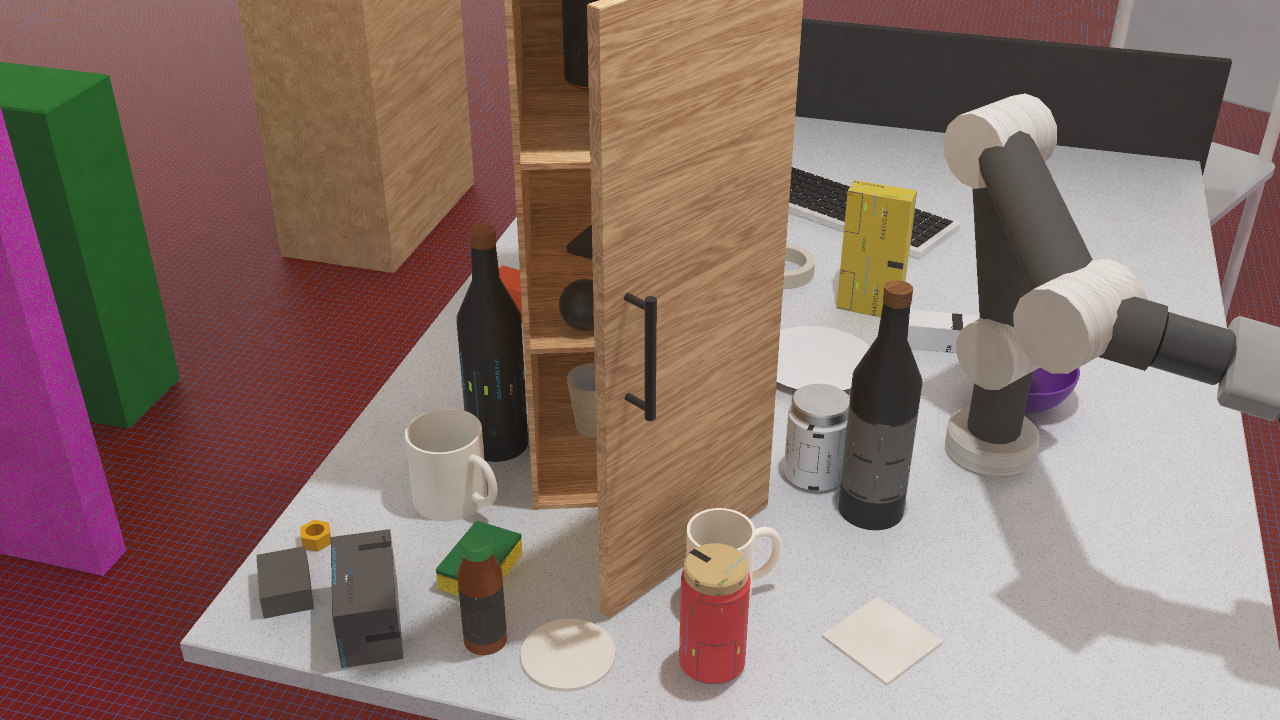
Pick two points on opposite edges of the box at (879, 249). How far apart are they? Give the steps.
Real span: about 9.2 cm
Edges: (842, 245), (908, 253)
Apparent span = sqrt((908 - 842)^2 + (253 - 245)^2) = 66 px
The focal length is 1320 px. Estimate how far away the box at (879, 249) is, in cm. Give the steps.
Distance from the camera = focal length * real span / apparent span = 1320 * 9.2 / 66 = 184.0 cm
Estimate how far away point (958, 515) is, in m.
1.537
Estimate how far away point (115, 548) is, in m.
2.483
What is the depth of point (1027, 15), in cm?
509.5
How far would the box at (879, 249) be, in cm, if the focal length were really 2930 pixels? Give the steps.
Distance from the camera = focal length * real span / apparent span = 2930 * 9.2 / 66 = 408.4 cm
